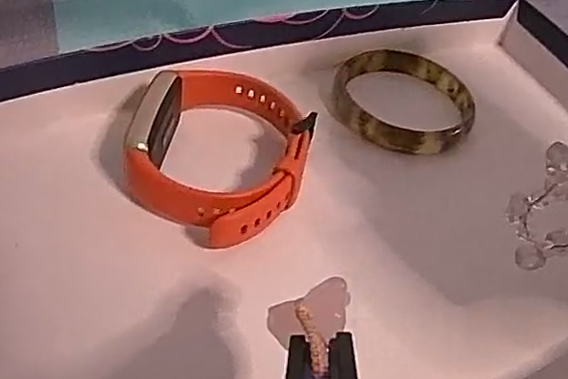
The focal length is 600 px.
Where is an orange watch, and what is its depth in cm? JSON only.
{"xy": [233, 216], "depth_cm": 17.9}
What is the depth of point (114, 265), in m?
0.178
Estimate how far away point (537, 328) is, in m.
0.187
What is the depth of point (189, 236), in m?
0.190
